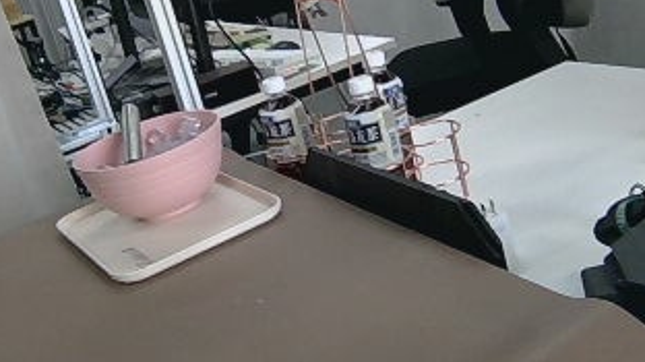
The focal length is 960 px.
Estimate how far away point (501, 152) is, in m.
1.400
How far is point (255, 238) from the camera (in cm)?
108.0
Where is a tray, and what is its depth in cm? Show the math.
Location: (133, 249)
Endpoints: (81, 250), (280, 205)
Apparent span = √((280 − 81)² + (250 − 205)²) = 204 px
Real span ≈ 26.1 cm
Distance from the camera = focal length × real span / apparent span = 960 × 26.1 / 204 = 122.8 cm
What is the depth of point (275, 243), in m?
1.050
